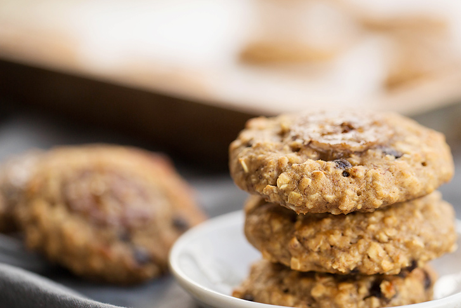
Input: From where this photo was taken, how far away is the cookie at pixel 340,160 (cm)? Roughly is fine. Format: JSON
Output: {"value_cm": 24}
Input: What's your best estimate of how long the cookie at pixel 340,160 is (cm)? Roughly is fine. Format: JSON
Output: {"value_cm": 7}
